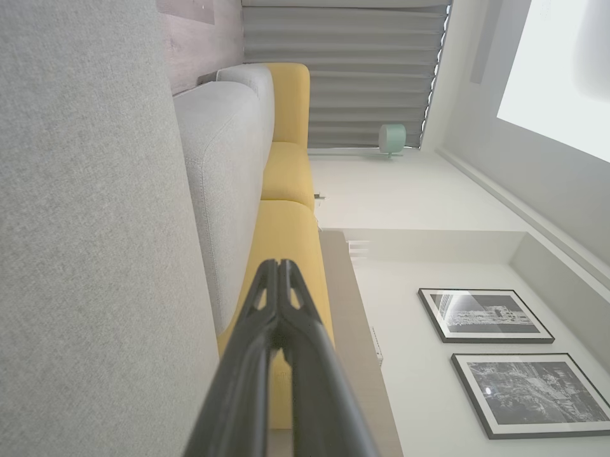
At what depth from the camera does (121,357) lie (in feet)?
0.708

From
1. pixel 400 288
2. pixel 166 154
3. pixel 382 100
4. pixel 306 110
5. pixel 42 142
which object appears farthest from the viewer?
pixel 382 100

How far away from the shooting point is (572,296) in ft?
6.097

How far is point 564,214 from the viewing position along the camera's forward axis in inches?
89.10

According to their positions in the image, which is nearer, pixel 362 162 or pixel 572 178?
pixel 572 178

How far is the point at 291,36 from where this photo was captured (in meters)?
3.344

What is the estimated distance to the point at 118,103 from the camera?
0.220 meters

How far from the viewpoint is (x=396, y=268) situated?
2.315m

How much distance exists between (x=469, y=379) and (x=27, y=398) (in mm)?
1740

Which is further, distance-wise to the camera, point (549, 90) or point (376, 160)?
point (376, 160)

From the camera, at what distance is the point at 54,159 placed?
155 mm

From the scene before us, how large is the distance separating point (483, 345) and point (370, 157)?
248.2 centimetres

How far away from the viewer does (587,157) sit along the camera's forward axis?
83.48 inches

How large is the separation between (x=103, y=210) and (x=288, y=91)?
2.875 metres

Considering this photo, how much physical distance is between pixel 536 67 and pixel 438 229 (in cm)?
154.7

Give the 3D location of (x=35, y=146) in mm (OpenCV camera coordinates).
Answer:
(-136, -42, 143)

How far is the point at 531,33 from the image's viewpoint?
2603 millimetres

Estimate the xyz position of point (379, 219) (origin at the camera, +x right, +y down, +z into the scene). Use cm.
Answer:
(54.7, -6.2, 238.2)

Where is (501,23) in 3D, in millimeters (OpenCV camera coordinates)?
(1801, -1889, 2991)

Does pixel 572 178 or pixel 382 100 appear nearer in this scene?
pixel 572 178

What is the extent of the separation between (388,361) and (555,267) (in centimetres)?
127.1

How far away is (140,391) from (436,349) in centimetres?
172.3

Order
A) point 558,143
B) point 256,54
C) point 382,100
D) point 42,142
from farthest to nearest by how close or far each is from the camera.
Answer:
1. point 382,100
2. point 256,54
3. point 558,143
4. point 42,142
